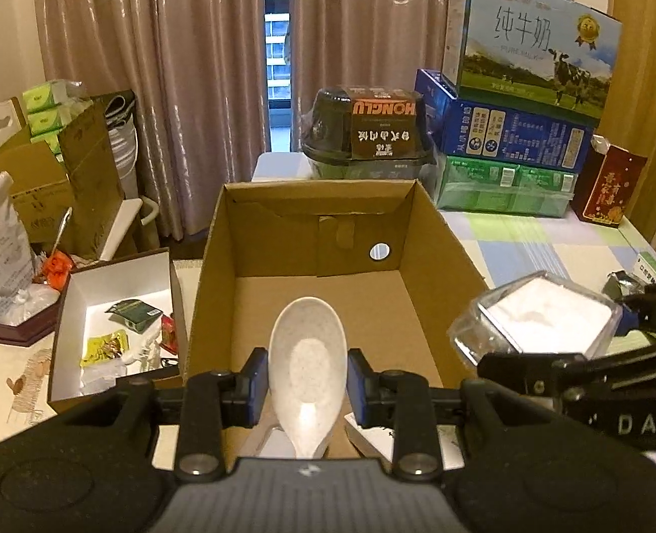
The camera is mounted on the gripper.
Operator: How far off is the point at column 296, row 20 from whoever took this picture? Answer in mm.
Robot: 1201 mm
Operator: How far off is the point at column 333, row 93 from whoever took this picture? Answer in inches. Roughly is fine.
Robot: 20 in
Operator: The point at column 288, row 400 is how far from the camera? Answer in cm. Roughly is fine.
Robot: 15 cm
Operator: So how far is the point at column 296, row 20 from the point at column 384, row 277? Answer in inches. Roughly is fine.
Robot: 48 in
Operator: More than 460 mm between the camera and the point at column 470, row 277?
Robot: No
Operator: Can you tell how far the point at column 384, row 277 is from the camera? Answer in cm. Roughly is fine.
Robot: 46 cm
